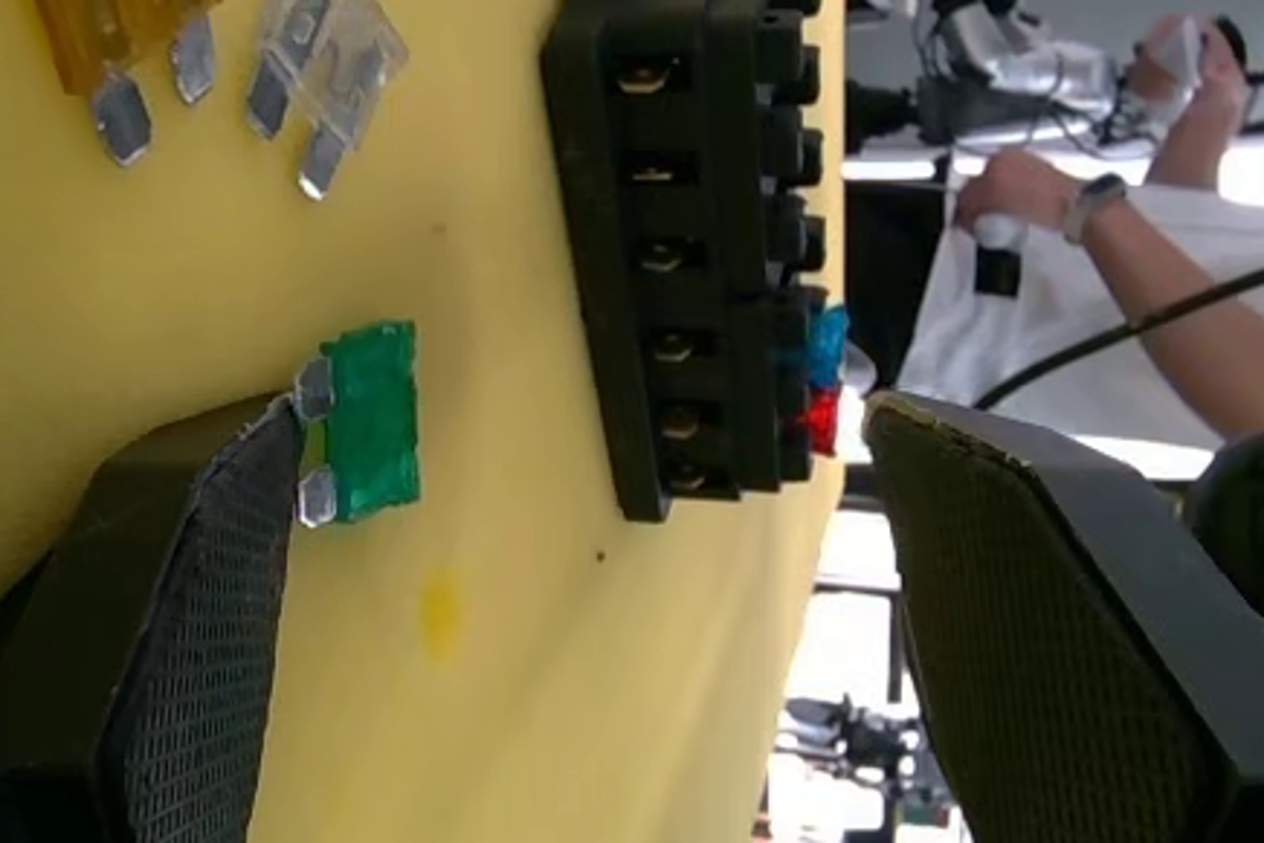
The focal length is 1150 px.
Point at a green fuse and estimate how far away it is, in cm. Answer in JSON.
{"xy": [352, 392], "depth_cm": 10.9}
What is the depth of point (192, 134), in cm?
9.1
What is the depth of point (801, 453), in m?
0.199
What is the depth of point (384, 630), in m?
0.120
